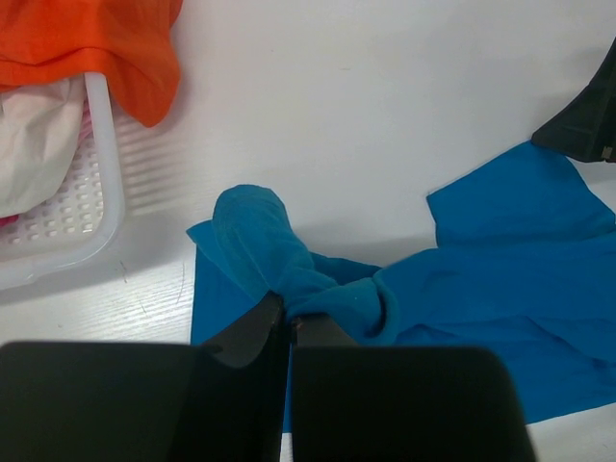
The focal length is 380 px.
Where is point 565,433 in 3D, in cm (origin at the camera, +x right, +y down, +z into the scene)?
(24.4, 18.9, 35.5)

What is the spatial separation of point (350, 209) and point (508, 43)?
0.856ft

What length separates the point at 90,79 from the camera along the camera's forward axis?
260 millimetres

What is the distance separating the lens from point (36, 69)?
10.85 inches

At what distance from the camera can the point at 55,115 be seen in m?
0.316

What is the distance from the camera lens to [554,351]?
353 mm

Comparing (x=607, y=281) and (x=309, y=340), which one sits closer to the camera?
(x=309, y=340)

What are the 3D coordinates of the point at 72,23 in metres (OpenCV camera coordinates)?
(-0.163, -0.146, 0.259)

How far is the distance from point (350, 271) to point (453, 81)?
23.3cm

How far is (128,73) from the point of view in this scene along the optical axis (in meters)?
0.283

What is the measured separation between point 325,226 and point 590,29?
38.0cm

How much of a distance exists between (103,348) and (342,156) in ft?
1.174

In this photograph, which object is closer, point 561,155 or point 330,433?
point 330,433

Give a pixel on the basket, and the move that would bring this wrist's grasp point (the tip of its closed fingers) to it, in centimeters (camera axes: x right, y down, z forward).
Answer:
[102,164], offset (-13.3, -6.4, 10.4)

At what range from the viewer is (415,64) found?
39.8 centimetres

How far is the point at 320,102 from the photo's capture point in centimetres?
38.3

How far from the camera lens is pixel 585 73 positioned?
414mm
